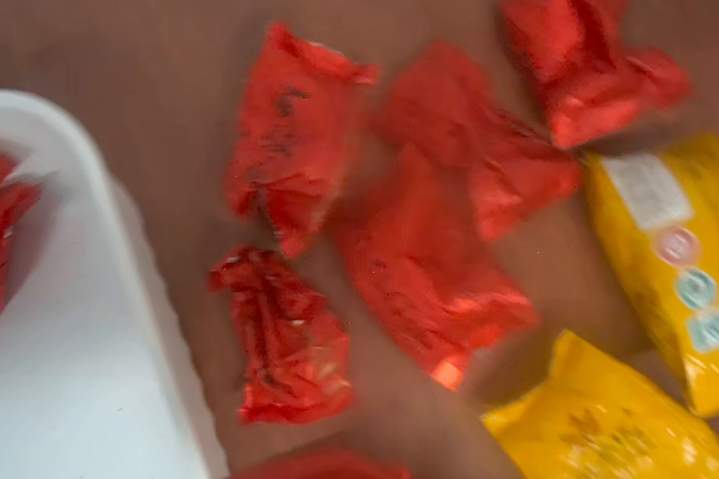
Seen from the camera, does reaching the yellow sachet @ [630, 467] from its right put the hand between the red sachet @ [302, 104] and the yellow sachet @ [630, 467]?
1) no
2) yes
1
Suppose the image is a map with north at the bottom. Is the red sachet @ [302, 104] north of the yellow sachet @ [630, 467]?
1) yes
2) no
2
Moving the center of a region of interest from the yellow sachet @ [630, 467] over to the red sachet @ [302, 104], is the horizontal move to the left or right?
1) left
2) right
1
